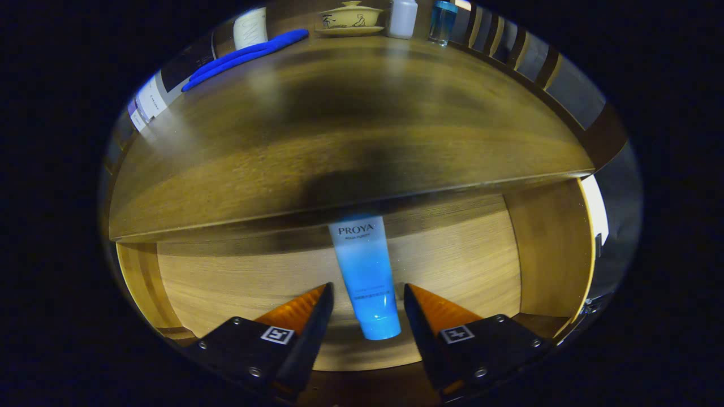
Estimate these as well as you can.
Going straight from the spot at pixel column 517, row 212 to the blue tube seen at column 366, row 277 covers 17.4 cm.
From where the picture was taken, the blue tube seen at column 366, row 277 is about 11.6 cm away.
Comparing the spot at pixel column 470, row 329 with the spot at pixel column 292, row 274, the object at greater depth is the spot at pixel column 292, row 274.
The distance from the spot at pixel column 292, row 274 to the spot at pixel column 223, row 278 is 8.9 cm.
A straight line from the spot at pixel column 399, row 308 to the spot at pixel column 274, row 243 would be 13.1 cm long.
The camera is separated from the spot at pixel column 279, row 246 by 15.1 cm.
